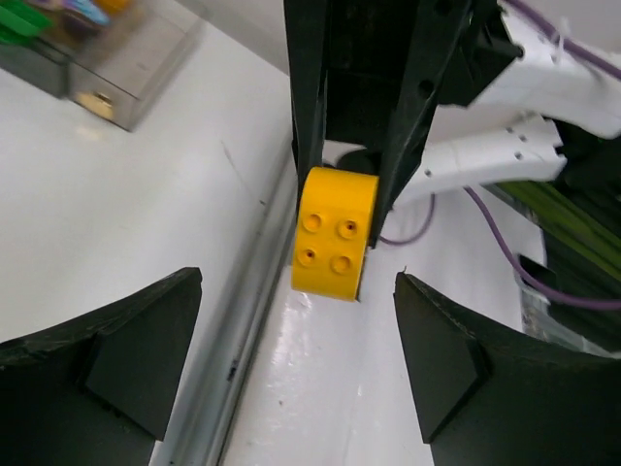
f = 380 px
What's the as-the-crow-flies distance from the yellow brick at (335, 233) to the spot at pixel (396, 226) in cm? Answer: Approximately 51.5 centimeters.
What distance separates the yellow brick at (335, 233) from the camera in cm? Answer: Approximately 17.1 centimeters.
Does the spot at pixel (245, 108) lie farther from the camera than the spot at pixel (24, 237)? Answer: Yes.
